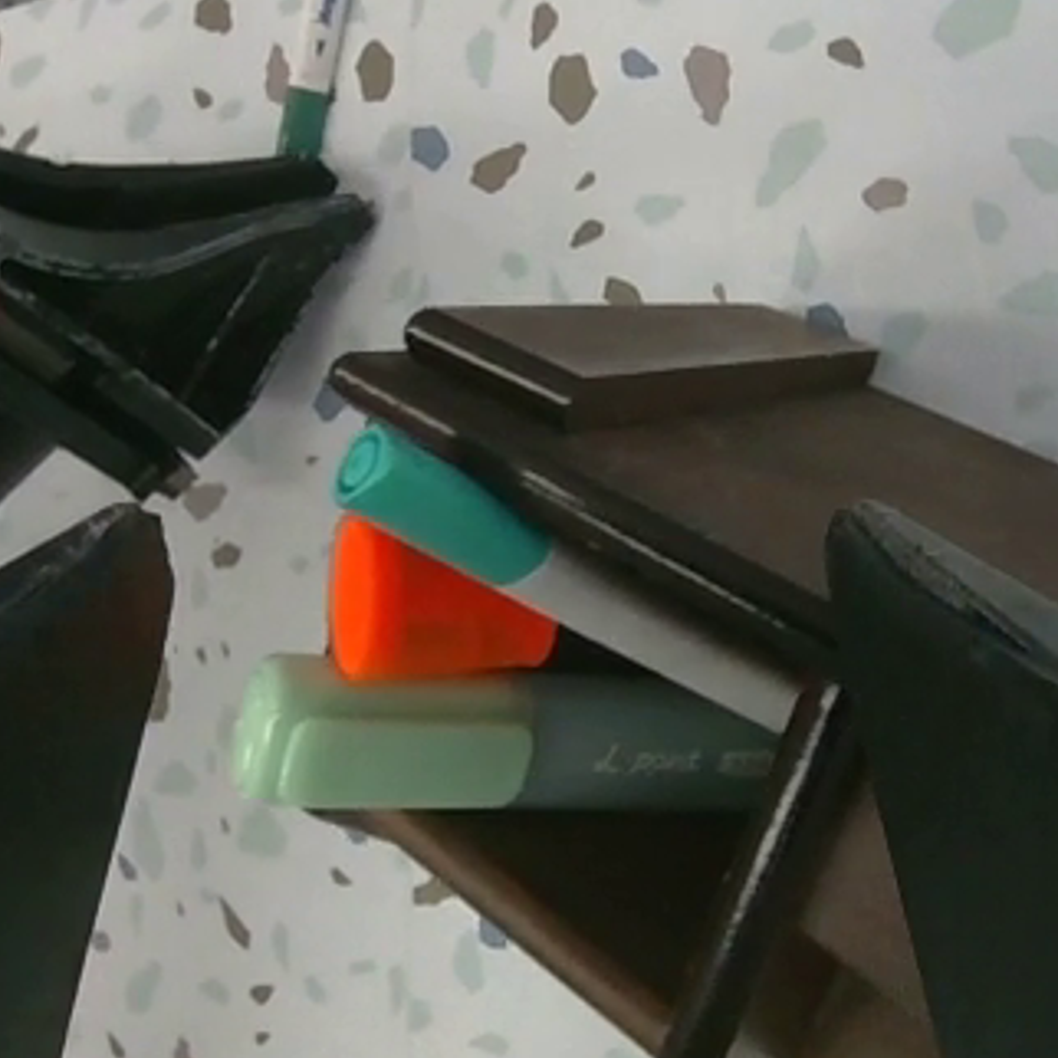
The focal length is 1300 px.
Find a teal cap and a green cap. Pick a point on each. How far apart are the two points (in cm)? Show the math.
Teal cap: pixel (395, 484), depth ≈ 17.3 cm
Green cap: pixel (323, 744), depth ≈ 19.0 cm
Difference in the image plane ≈ 4.1 cm
Depth difference = 19.0 - 17.3 = 1.7 cm
Straight-line distance = √(difference in the image plane² + depth difference²) = √(4.1² + 1.7²) = 4.4 cm
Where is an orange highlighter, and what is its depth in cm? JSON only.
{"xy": [409, 616], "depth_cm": 19.2}
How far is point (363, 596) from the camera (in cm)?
19.0
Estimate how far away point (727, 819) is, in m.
0.229
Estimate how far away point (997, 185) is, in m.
0.283
